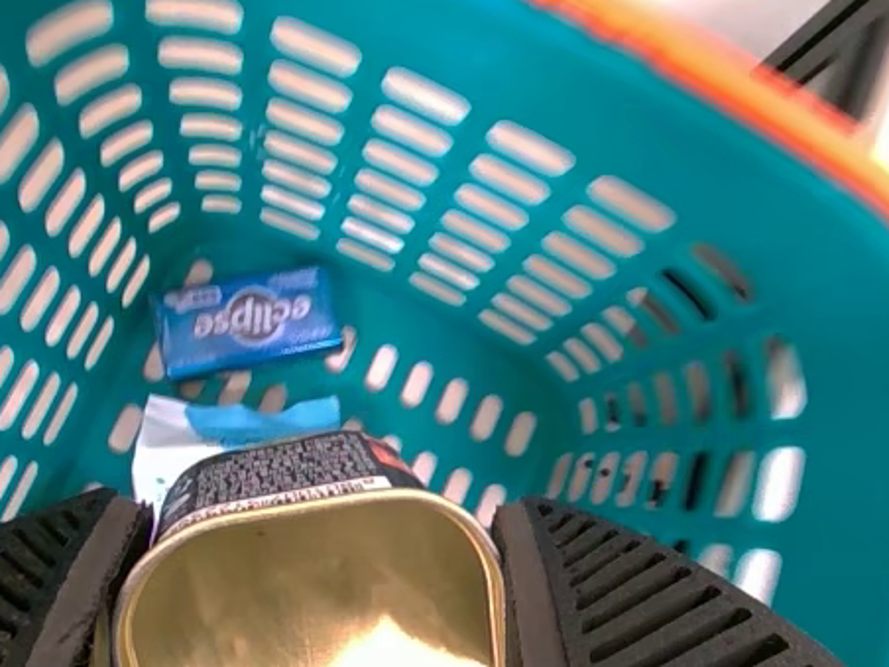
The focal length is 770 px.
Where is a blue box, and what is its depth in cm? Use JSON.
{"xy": [256, 319], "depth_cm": 32.3}
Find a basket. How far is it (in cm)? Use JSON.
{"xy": [632, 290], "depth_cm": 26.0}
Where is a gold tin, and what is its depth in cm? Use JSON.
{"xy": [235, 660], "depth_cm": 10.6}
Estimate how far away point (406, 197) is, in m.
0.272
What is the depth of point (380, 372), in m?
0.352
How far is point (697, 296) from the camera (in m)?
0.239
